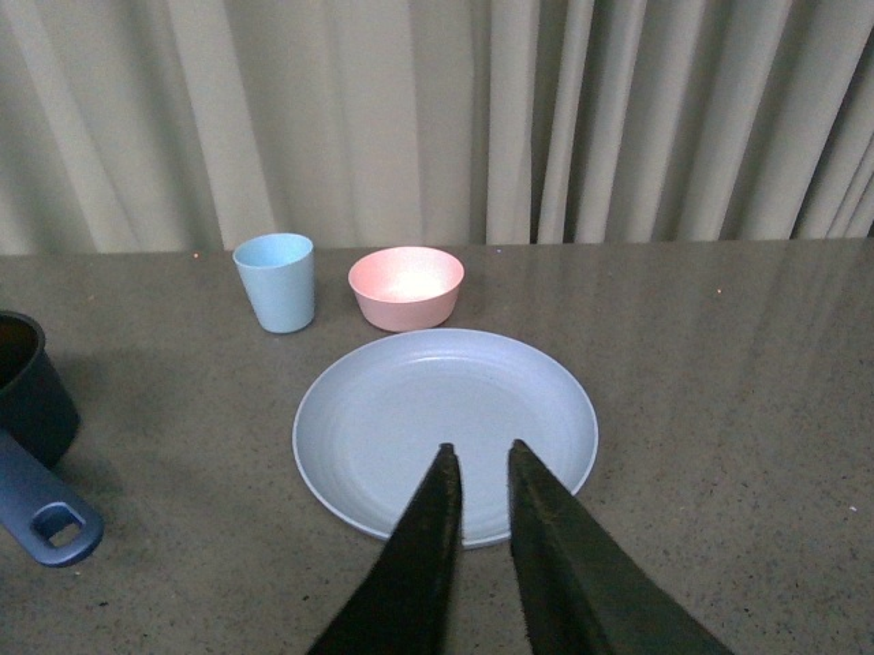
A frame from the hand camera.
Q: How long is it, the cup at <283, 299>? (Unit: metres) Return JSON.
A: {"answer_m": 0.101}
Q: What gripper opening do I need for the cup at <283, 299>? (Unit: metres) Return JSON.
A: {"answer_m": 0.065}
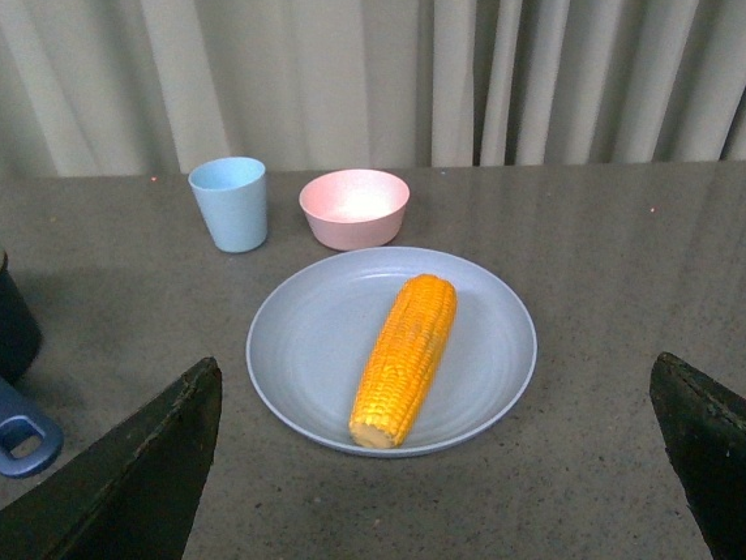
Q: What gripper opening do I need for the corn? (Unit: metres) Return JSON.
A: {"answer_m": 0.045}
